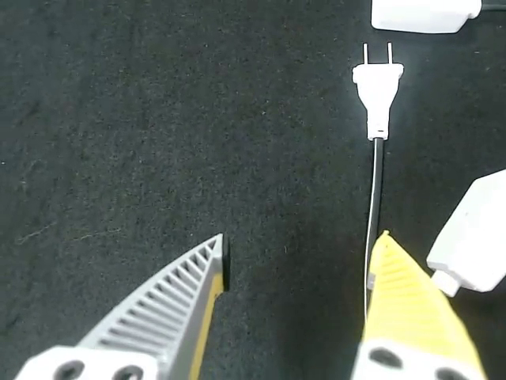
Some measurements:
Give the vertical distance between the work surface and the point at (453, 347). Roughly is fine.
8 cm
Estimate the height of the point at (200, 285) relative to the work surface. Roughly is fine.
7 cm
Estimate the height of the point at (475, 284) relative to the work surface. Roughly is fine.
2 cm
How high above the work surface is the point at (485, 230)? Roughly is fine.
3 cm
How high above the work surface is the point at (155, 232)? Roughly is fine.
0 cm
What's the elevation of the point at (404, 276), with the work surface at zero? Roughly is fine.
6 cm
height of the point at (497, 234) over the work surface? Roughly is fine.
3 cm
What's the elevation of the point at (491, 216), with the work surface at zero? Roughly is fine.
3 cm
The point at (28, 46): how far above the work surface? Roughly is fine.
0 cm
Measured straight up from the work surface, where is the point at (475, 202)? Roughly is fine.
2 cm
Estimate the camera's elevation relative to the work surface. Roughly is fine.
17 cm
